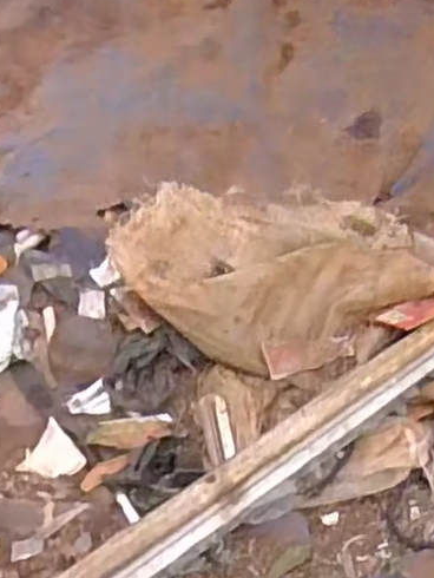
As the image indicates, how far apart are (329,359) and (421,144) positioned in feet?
1.58

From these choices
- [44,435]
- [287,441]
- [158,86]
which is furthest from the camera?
[158,86]

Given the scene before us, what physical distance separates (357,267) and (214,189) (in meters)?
0.28

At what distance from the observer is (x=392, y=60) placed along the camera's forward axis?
1.29 m

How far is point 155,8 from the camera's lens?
4.807ft

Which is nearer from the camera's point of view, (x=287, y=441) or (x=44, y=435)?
(x=287, y=441)

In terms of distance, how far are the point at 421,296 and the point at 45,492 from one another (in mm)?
412

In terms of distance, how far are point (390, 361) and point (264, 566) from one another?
22.7 cm

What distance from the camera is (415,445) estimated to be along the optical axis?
679mm

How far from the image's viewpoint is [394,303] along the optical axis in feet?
2.57

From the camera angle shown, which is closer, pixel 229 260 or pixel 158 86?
pixel 229 260

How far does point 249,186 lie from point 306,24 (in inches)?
19.15

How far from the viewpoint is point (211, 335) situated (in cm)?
76.7

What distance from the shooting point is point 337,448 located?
683 mm

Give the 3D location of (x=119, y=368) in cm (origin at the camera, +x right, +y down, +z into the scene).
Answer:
(-9.4, 8.0, 77.8)

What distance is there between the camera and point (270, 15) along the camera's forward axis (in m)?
1.42

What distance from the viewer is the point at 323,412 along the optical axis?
68.2 cm

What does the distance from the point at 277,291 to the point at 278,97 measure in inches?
19.37

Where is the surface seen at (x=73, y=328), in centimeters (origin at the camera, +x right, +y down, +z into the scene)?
(-14.3, 4.4, 82.0)

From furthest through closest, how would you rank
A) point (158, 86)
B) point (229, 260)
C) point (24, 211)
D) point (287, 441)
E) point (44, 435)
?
point (158, 86)
point (24, 211)
point (229, 260)
point (44, 435)
point (287, 441)

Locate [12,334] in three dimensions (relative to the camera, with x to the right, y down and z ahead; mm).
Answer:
(-200, 49, 806)

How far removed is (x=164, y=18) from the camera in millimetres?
1428
